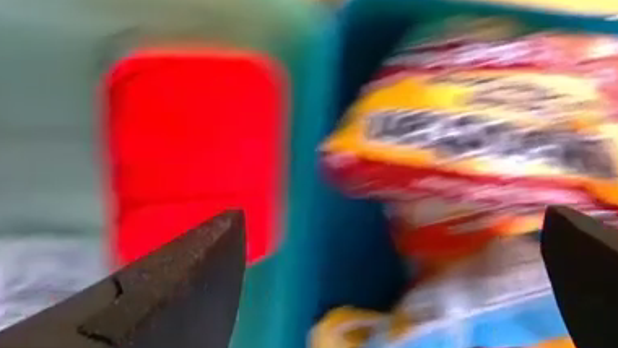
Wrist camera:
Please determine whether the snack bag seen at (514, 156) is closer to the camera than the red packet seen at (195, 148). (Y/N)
N
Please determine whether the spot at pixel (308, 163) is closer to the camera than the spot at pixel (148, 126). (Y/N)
N
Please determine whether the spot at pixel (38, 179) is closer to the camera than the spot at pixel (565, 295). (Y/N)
N
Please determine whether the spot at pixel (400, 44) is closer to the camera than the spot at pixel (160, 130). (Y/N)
N
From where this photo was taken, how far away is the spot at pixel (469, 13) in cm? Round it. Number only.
19
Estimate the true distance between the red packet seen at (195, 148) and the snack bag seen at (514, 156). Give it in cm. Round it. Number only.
10
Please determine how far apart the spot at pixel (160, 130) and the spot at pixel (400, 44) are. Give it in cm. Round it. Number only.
11
